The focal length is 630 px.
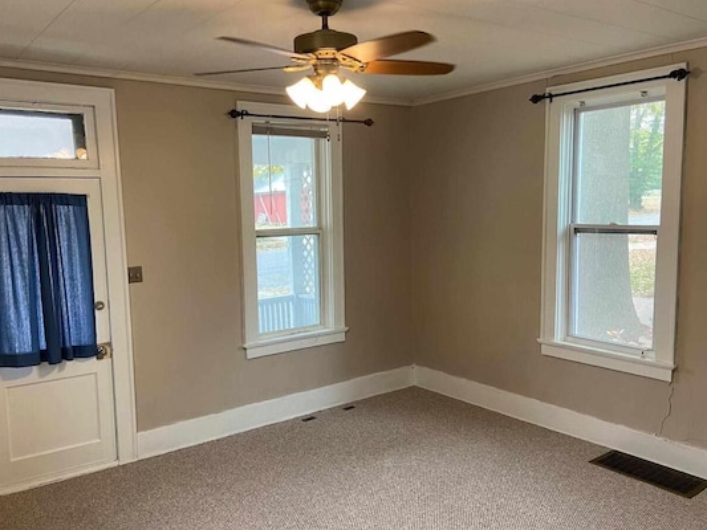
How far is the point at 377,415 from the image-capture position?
180 inches

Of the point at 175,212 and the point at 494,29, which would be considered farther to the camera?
the point at 175,212

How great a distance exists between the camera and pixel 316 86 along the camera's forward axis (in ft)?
7.93

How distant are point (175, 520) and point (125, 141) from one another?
2.17 m

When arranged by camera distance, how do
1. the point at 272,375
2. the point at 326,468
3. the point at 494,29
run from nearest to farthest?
1. the point at 494,29
2. the point at 326,468
3. the point at 272,375

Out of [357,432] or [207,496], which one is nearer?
[207,496]

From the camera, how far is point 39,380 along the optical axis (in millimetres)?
3565

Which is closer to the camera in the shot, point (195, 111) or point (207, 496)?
point (207, 496)

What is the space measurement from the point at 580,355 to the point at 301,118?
2.47m

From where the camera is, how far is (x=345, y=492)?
3383 millimetres

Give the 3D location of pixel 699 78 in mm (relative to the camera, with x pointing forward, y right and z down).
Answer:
(3327, 1812, -974)

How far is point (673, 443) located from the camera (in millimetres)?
3584

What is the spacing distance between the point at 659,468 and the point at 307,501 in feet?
6.63

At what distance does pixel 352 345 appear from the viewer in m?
4.90

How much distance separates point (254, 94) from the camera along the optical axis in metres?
4.24

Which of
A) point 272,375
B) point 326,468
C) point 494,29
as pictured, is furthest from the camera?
point 272,375

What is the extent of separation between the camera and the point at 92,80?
12.0 feet

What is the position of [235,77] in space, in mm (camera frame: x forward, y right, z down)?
(3969, -739, -1174)

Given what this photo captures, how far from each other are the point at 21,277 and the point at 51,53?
1191 millimetres

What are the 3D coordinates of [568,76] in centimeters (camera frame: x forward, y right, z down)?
(394, 133, -117)

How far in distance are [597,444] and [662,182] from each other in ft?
5.43

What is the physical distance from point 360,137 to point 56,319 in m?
2.50

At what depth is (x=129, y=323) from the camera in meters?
3.83
